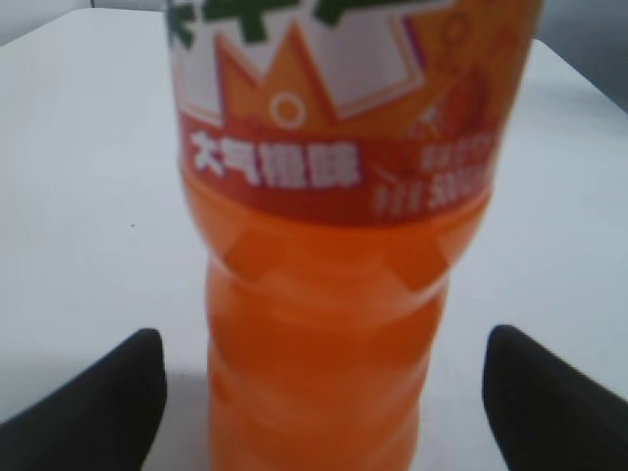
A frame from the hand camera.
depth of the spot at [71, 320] 0.181 meters.
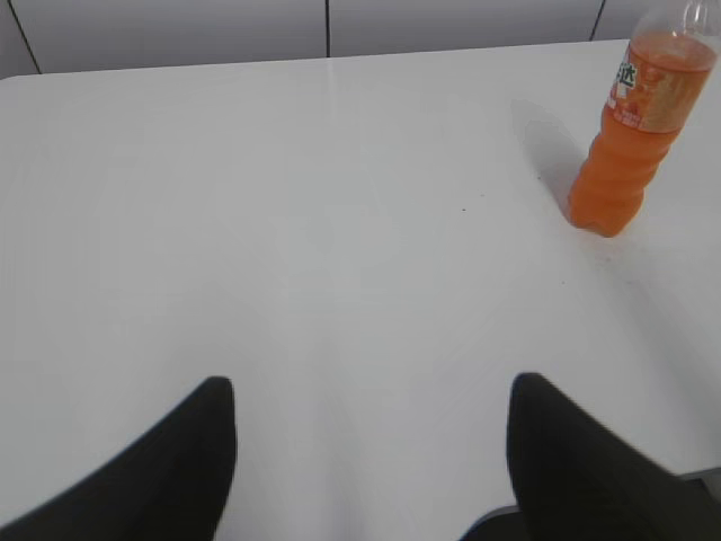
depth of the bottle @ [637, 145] 0.443 meters.
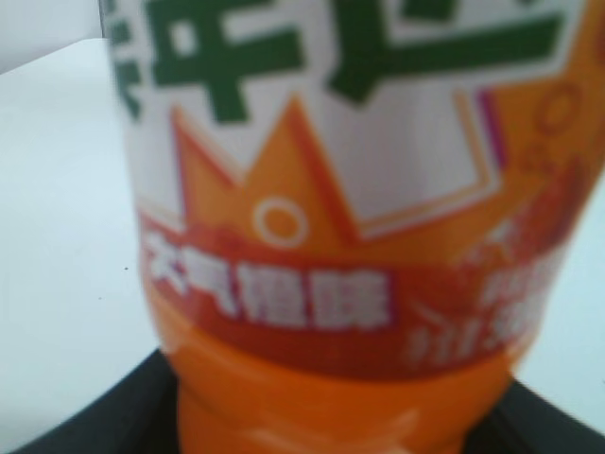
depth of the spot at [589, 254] 0.254 meters.
